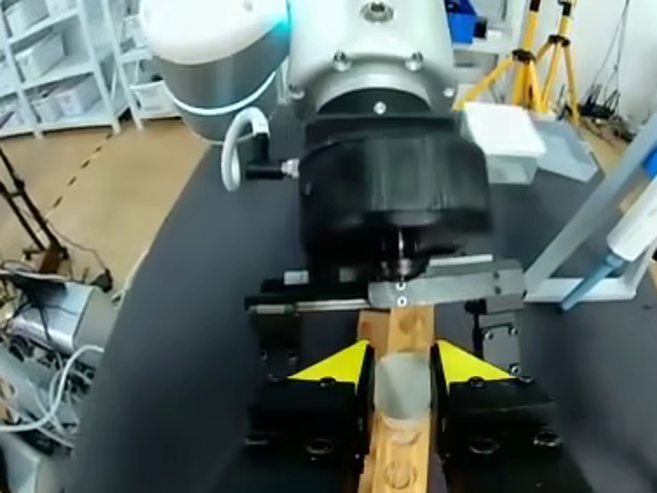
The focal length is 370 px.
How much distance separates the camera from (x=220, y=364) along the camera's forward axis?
0.36 m

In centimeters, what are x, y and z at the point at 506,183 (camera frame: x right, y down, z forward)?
(26.1, -9.1, 49.3)

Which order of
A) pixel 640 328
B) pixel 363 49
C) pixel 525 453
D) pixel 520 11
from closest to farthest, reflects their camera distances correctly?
pixel 525 453, pixel 363 49, pixel 640 328, pixel 520 11

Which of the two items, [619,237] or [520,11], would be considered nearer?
[619,237]

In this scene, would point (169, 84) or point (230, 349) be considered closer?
point (169, 84)

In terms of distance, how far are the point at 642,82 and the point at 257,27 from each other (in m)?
2.89

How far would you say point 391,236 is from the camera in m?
0.11

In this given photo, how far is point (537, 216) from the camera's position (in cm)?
44.5

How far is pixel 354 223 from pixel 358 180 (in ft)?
0.04

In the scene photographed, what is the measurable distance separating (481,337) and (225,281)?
0.33 meters

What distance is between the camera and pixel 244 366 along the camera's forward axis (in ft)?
1.18

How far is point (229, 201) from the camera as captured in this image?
1.716 ft

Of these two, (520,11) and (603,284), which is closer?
(603,284)

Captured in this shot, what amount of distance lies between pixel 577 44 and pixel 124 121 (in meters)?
3.22

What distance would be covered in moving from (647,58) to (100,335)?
11.023 feet

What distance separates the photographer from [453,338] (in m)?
0.35

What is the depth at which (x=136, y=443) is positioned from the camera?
1.007 feet

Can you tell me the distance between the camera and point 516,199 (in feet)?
1.54

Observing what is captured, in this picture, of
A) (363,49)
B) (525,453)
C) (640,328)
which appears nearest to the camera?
(525,453)

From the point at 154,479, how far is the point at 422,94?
40.1 cm

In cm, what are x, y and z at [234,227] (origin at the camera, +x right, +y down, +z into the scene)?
(-12.8, -2.4, 48.8)

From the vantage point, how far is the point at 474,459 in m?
0.07

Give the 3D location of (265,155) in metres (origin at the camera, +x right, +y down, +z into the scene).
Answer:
(-0.035, -0.048, 0.192)
